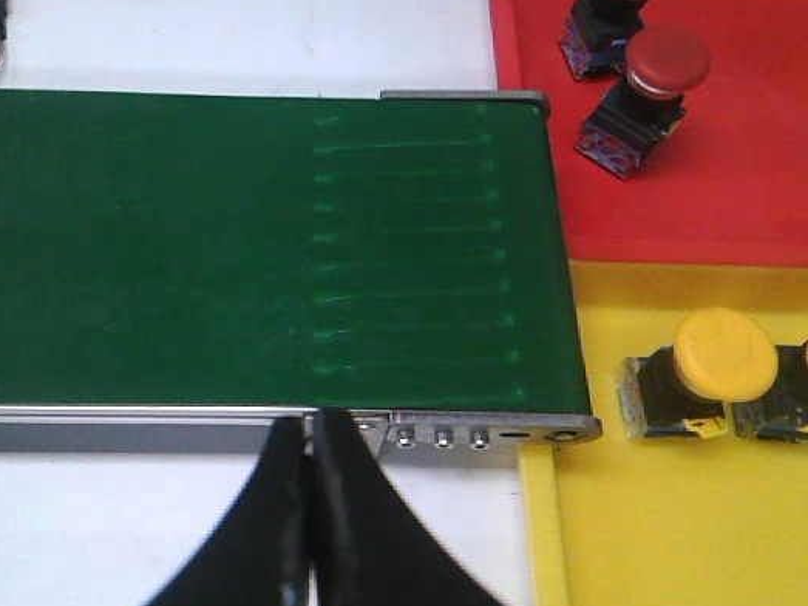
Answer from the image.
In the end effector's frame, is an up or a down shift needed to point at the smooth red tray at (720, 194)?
Down.
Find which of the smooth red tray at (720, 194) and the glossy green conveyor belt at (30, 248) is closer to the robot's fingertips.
The glossy green conveyor belt.
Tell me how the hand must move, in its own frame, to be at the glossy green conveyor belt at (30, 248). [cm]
Left 11.9 cm / down 3.3 cm / forward 19.8 cm.
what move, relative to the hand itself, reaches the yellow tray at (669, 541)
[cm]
Right 15.1 cm / down 15.6 cm / forward 17.0 cm.
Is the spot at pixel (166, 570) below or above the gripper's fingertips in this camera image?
Below.
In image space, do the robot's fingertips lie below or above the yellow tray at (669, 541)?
Above.
